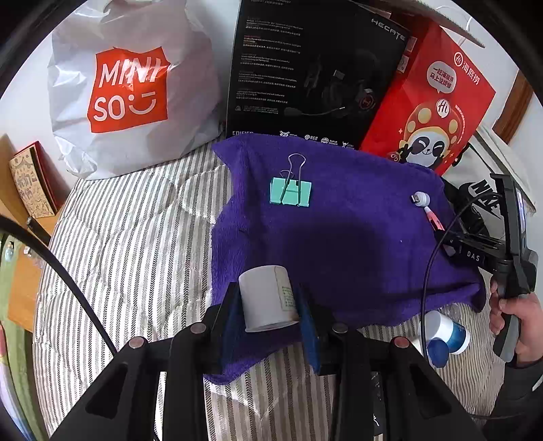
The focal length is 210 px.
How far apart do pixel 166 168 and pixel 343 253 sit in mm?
227

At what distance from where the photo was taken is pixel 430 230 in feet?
0.79

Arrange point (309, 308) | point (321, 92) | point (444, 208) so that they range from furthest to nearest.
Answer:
point (444, 208)
point (321, 92)
point (309, 308)

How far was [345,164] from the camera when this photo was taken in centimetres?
25.1

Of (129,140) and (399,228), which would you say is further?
(399,228)

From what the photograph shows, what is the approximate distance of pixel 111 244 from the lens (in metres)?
0.17

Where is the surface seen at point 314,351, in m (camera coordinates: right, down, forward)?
(0.018, 0.044, 0.069)

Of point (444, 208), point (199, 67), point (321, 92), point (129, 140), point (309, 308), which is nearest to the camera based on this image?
point (309, 308)

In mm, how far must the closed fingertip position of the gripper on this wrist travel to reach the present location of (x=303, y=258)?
66

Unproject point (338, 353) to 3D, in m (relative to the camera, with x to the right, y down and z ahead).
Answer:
(0.027, 0.045, 0.067)

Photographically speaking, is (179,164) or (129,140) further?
(179,164)

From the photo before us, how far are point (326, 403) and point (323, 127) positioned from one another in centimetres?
32.0

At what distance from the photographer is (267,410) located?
11.8 centimetres

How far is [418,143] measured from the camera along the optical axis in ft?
0.82

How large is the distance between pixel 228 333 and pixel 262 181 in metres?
0.17

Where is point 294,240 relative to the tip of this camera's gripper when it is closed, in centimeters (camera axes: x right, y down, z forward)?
(2.5, -3.0, 6.5)

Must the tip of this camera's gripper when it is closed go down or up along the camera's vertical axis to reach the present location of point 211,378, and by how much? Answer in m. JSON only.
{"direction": "down", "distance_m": 0.068}

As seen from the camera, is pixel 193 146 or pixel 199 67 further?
pixel 193 146

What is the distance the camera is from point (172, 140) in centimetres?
20.0

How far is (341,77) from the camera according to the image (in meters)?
0.19

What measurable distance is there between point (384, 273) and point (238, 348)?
0.527 ft

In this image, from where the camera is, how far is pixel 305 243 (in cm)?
19.6

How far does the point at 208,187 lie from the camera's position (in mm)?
222

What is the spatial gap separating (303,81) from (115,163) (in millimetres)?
243

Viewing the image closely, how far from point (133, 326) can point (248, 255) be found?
0.12m

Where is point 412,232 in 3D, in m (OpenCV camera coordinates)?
(0.193, -0.004, 0.231)

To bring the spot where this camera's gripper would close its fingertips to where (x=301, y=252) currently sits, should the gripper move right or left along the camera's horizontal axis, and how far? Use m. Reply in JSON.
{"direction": "right", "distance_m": 0.031}
